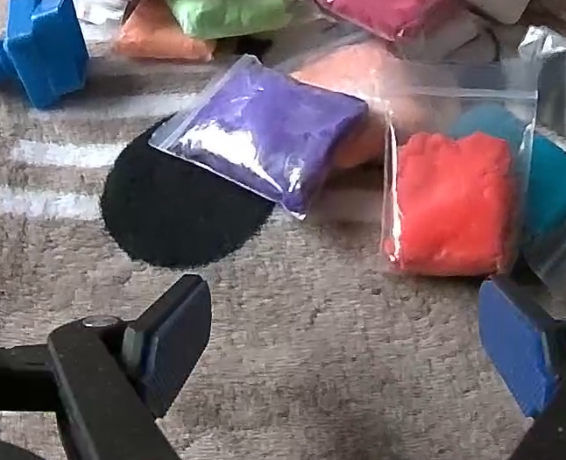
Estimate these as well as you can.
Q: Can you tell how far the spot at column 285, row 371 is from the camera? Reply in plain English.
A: Depth: 182 millimetres.
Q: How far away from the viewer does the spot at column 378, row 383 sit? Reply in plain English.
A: 180 millimetres from the camera.
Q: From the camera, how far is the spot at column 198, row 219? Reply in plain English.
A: Close to 211 millimetres.
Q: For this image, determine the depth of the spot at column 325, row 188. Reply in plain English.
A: Depth: 214 millimetres.
